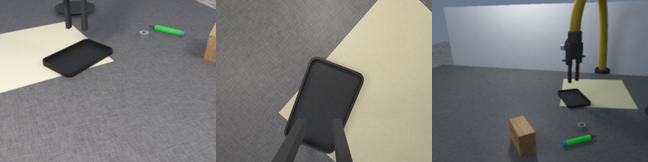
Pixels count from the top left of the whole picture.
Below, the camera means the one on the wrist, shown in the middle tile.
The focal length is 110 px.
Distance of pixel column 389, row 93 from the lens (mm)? 204
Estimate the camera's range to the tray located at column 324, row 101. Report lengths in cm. 20.8
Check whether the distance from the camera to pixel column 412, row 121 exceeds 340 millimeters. No.
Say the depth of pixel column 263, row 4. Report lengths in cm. 20.0
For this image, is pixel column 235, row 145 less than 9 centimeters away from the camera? No.
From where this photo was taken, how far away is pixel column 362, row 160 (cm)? 21.9
